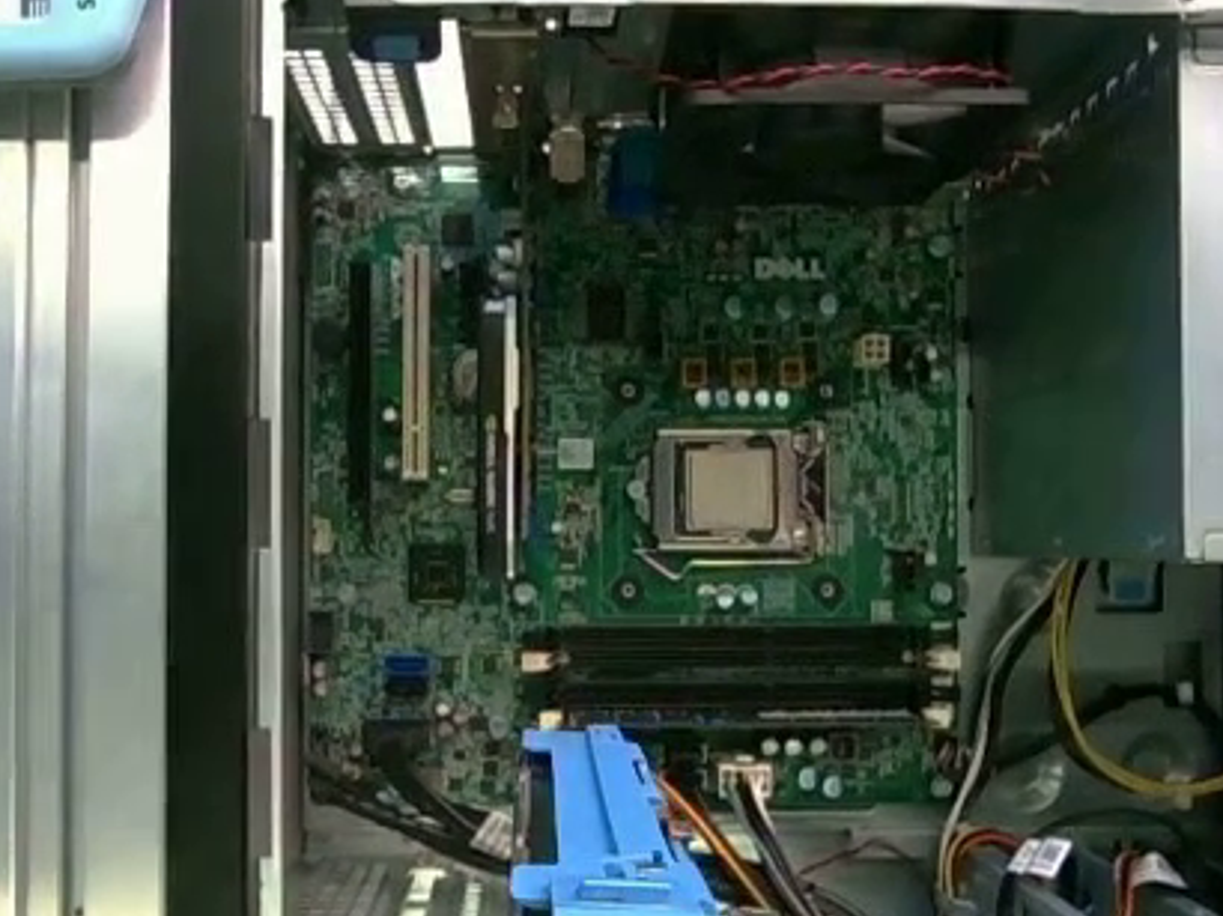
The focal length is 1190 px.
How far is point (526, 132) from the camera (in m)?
0.416
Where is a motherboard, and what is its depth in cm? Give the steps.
Location: (639, 458)
Edges: (312, 481), (960, 488)
Span in the image = √((960 − 312)² + (488 − 481)²) = 648 px
True span ≈ 24.2 cm
Distance = focal length × true span / span in the image = 1190 × 24.2 / 648 = 44.4 cm
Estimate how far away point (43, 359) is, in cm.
45.8
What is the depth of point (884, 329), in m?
0.445
